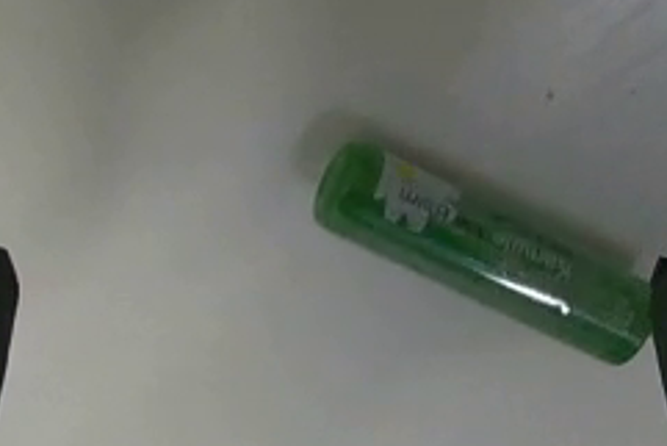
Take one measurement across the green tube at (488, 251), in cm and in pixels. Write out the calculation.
Actual size ~ 2.0 cm
Edges: (467, 296), (510, 206)
Size in the image = sqrt((510 - 467)**2 + (296 - 206)**2) = 100 px
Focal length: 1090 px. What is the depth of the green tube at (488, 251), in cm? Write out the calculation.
Distance from the camera = focal length * actual size / size in the image = 1090 * 2.0 / 100 = 21.8 cm
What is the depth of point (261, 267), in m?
0.224
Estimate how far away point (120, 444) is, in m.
0.252
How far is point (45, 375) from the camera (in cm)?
24.1
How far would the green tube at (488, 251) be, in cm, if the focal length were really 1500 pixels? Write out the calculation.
Distance from the camera = focal length * actual size / size in the image = 1500 * 2.0 / 100 = 30.0 cm
